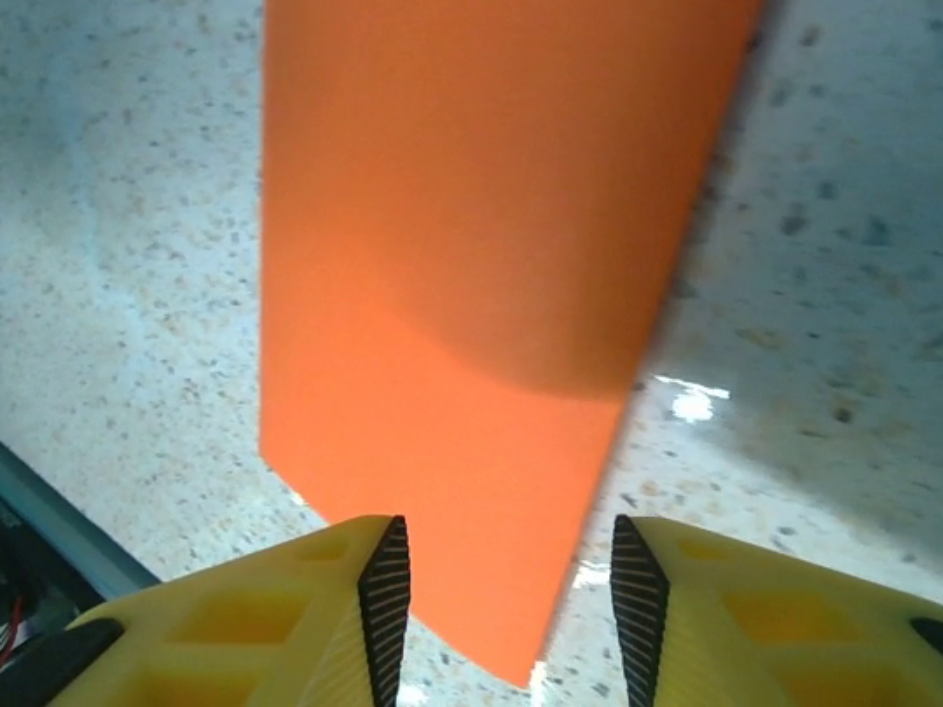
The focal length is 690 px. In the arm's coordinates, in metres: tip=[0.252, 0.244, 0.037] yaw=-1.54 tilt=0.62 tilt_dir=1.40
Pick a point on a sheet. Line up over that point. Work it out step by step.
Sheet: at (498, 219)
Going straight down, the gripper lands at: (614, 445)
Offset right in the picture ≈ -0.023 m
Offset up in the picture ≈ 0.038 m
Picture right, in the arm's axes = (cos(yaw), sin(yaw)) = (cos(-1.54), sin(-1.54)) = (0.031, -1.000)
Picture up, in the arm's axes = (-sin(yaw), cos(yaw)) = (1.000, 0.031)
Move = offset right · picture right + offset up · picture up = -0.023 · (0.031, -1.000) + 0.038 · (1.000, 0.031) = (0.037, 0.024) m
New position = tip + move = (0.252, 0.244) + (0.037, 0.024) = (0.289, 0.268) m
Distance to move = √(0.037² + 0.024²) = 0.044 m
Lined up before the move (within 0.02 m)? 0.044 ≥ 0.02, so no
